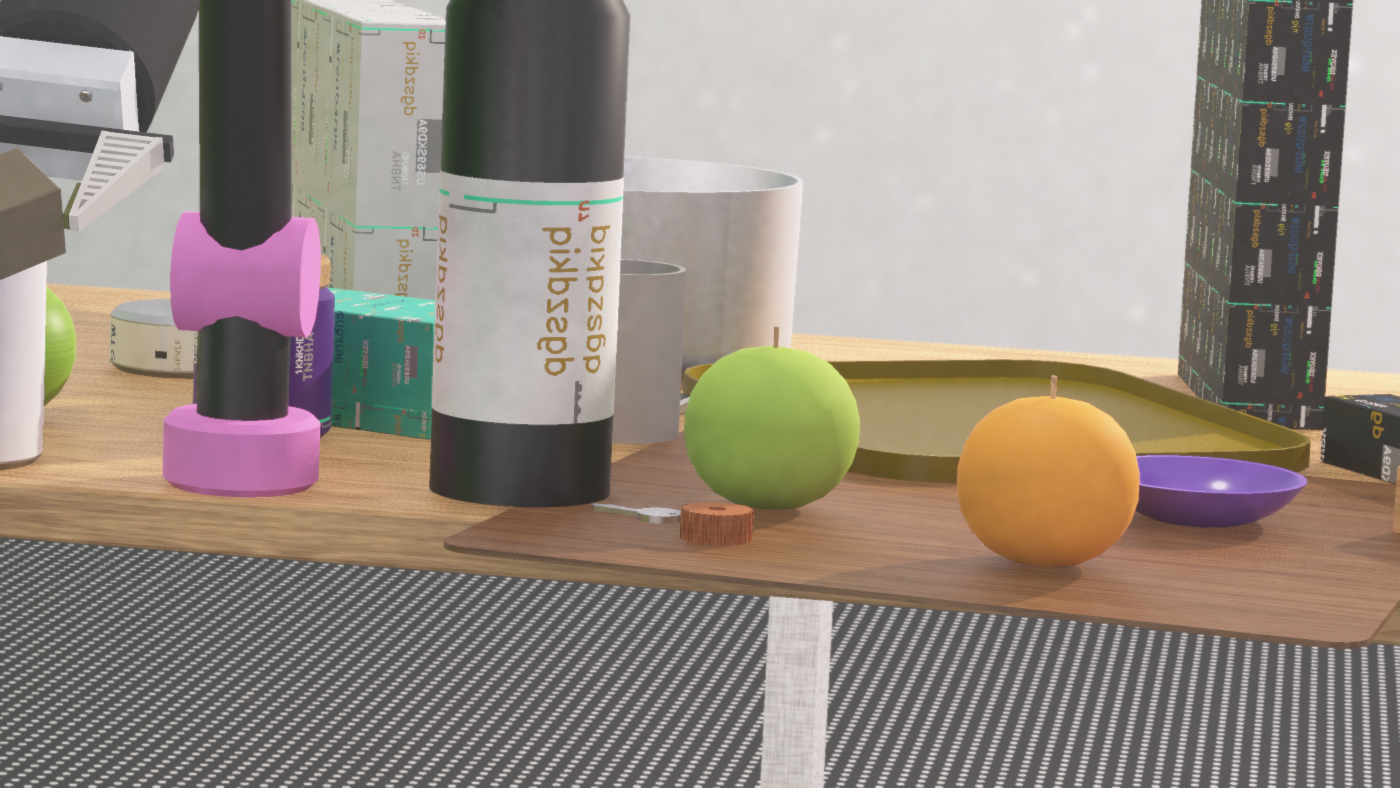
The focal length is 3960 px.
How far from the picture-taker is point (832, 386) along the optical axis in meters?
1.88

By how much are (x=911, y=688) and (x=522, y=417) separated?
3187 mm

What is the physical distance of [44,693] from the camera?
4783 mm

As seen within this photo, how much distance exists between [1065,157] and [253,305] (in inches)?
147.55

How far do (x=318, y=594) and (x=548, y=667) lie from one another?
0.51 m

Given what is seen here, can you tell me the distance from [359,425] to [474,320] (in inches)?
9.32

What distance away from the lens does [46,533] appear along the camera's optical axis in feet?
6.23

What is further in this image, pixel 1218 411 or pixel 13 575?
pixel 13 575

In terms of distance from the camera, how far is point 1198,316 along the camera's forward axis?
7.707 ft

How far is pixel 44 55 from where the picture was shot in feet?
4.84

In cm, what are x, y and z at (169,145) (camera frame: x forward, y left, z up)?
(147.0, 19.7, 9.2)

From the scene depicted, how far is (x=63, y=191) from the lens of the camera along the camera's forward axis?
5864 millimetres

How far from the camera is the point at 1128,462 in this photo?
1773 mm

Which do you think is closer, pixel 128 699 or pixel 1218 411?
pixel 1218 411

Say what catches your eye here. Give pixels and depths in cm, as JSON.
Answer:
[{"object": "bowl", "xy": [1212, 490], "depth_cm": 196.6}, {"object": "key", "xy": [642, 513], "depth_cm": 186.0}]

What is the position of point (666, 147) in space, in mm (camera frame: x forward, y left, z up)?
(5665, 48, 353)

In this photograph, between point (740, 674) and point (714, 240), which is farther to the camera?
point (740, 674)

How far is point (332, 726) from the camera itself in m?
4.68
